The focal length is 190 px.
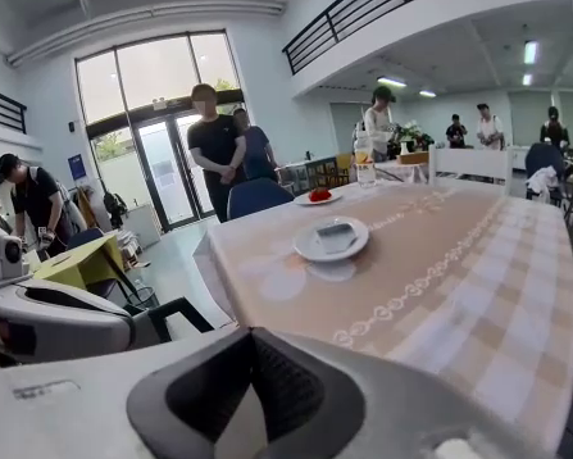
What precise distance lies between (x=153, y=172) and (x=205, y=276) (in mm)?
3993

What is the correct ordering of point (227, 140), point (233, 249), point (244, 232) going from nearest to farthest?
point (233, 249) → point (244, 232) → point (227, 140)

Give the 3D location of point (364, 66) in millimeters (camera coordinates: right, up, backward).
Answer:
(1665, 3174, -3123)

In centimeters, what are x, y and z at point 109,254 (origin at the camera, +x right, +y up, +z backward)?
(-123.8, -18.4, -102.4)

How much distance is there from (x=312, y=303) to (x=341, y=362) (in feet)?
0.483

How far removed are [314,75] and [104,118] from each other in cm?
448.9

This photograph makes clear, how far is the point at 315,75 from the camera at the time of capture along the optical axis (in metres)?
3.521

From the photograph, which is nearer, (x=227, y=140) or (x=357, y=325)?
(x=357, y=325)

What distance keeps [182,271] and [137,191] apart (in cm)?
254.8

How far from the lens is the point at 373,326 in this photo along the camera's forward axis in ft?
0.555

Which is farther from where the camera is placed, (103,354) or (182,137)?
(182,137)

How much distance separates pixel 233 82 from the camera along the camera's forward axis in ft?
12.070

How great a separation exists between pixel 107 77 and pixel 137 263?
154.58 inches

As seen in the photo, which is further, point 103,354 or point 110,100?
point 110,100

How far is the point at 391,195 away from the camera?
54.7 centimetres

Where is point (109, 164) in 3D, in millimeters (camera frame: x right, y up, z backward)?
(-3523, 1348, -2831)

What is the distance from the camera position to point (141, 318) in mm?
386

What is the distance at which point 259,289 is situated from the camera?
0.823ft

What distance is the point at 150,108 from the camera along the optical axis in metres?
2.977

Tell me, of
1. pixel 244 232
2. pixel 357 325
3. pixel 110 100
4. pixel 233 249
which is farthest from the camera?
pixel 110 100

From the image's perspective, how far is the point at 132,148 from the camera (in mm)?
3015

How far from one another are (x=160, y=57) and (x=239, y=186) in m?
4.488

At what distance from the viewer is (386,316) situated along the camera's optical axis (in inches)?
6.97
